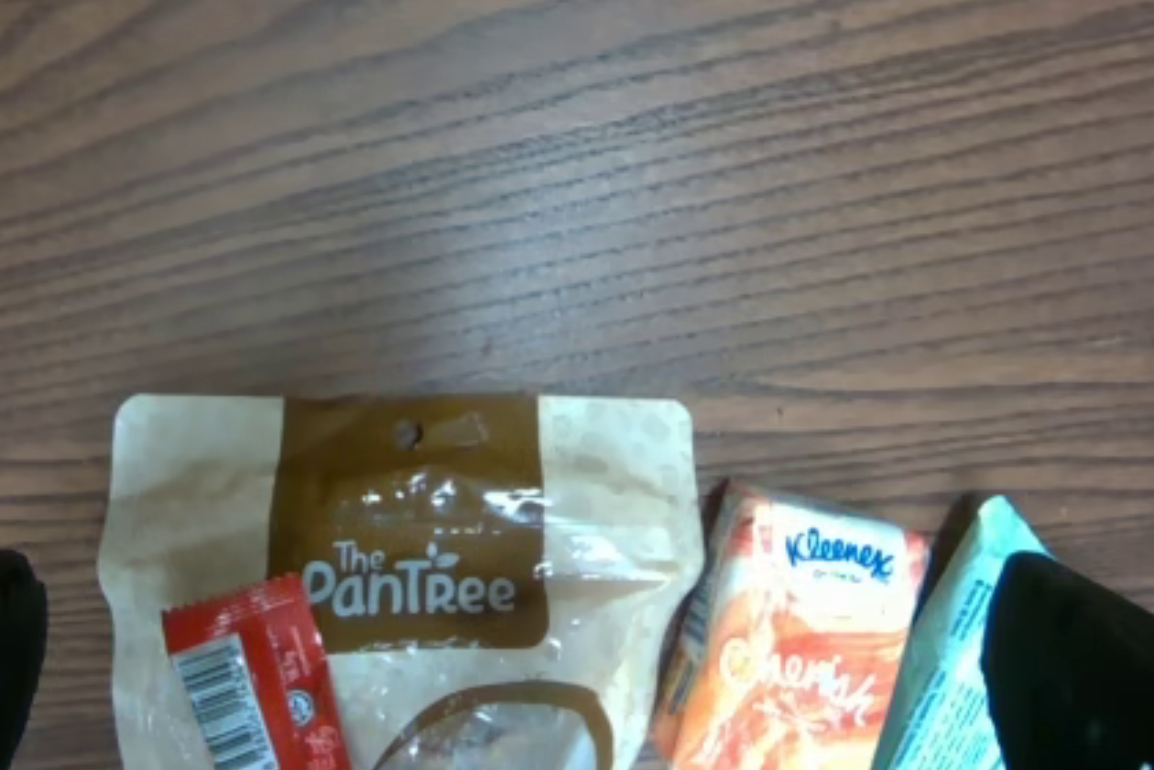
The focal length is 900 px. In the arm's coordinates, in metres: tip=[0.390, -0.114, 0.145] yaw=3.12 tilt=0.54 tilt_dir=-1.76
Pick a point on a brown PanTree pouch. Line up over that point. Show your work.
Brown PanTree pouch: pixel (405, 534)
Spot straight below the gripper: (444, 459)
Error right in the image ≈ -0.010 m
Error up in the image ≈ -0.018 m
Image right, in the arm's axes = (cos(yaw), sin(yaw)) = (cos(3.12), sin(3.12)) = (-1.000, 0.022)
Image up, in the arm's axes = (-sin(yaw), cos(yaw)) = (-0.022, -1.000)
Move = error right × image right + error up × image up = -0.010 × (-1.000, 0.022) + (-0.018) × (-0.022, -1.000) = (0.010, 0.018) m
New position = tip + move = (0.390, -0.114) + (0.010, 0.018) = (0.400, -0.096) m
Length of the move = √(0.010² + 0.018²) = 0.021 m
Lined up already (within 0.02 m)? 0.021 ≥ 0.02, so no
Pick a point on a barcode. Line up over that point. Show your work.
Barcode: pixel (229, 713)
Spot straight below the gripper: (444, 459)
Error right in the image ≈ -0.049 m
Error up in the image ≈ -0.056 m
Image right, in the arm's axes = (cos(yaw), sin(yaw)) = (cos(3.12), sin(3.12)) = (-1.000, 0.022)
Image up, in the arm's axes = (-sin(yaw), cos(yaw)) = (-0.022, -1.000)
Move = error right × image right + error up × image up = -0.049 × (-1.000, 0.022) + (-0.056) × (-0.022, -1.000) = (0.050, 0.055) m
New position = tip + move = (0.390, -0.114) + (0.050, 0.055) = (0.440, -0.059) m
Length of the move = √(0.050² + 0.055²) = 0.074 m
Lined up already (within 0.02 m)? 0.074 ≥ 0.02, so no
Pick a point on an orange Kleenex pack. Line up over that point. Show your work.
Orange Kleenex pack: pixel (789, 644)
Spot straight below the gripper: (444, 459)
Error right in the image ≈ 0.087 m
Error up in the image ≈ -0.045 m
Image right, in the arm's axes = (cos(yaw), sin(yaw)) = (cos(3.12), sin(3.12)) = (-1.000, 0.022)
Image up, in the arm's axes = (-sin(yaw), cos(yaw)) = (-0.022, -1.000)
Move = error right × image right + error up × image up = 0.087 × (-1.000, 0.022) + (-0.045) × (-0.022, -1.000) = (-0.086, 0.047) m
New position = tip + move = (0.390, -0.114) + (-0.086, 0.047) = (0.304, -0.067) m
Length of the move = √((-0.086)² + 0.047²) = 0.098 m
Lined up already (within 0.02 m)? 0.098 ≥ 0.02, so no
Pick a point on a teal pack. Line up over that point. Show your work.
Teal pack: pixel (963, 658)
Spot straight below the gripper: (444, 459)
Error right in the image ≈ 0.048 m
Error up in the image ≈ -0.005 m
Image right, in the arm's axes = (cos(yaw), sin(yaw)) = (cos(3.12), sin(3.12)) = (-1.000, 0.022)
Image up, in the arm's axes = (-sin(yaw), cos(yaw)) = (-0.022, -1.000)
Move = error right × image right + error up × image up = 0.048 × (-1.000, 0.022) + (-0.005) × (-0.022, -1.000) = (-0.048, 0.006) m
New position = tip + move = (0.390, -0.114) + (-0.048, 0.006) = (0.342, -0.108) m
Length of the move = √((-0.048)² + 0.006²) = 0.048 m
Lined up already (within 0.02 m)? 0.048 ≥ 0.02, so no
